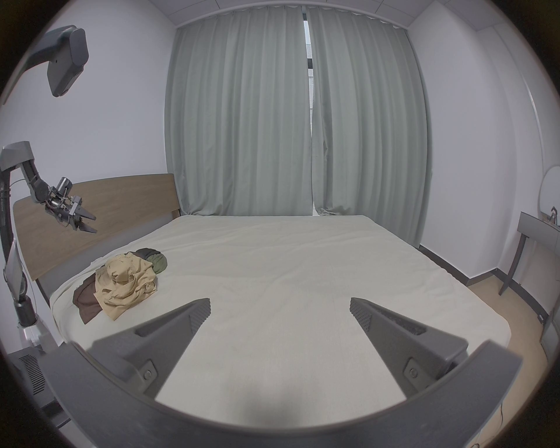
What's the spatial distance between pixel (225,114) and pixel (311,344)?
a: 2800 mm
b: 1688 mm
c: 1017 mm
b
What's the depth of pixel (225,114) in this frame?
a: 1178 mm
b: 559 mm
a
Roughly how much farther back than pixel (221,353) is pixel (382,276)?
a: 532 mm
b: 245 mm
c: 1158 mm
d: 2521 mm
b
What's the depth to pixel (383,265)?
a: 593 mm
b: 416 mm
a
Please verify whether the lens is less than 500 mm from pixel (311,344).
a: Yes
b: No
a
